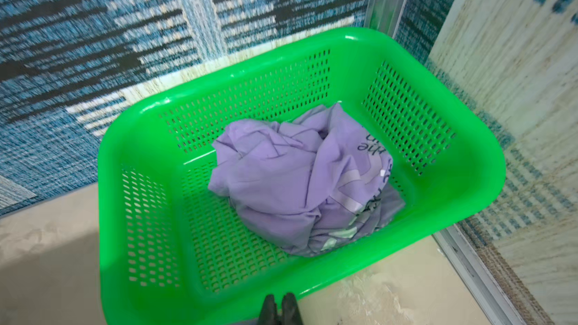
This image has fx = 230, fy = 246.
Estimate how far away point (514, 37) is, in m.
0.195
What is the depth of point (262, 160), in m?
0.300
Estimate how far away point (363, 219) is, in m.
0.255
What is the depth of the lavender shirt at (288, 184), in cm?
25.7
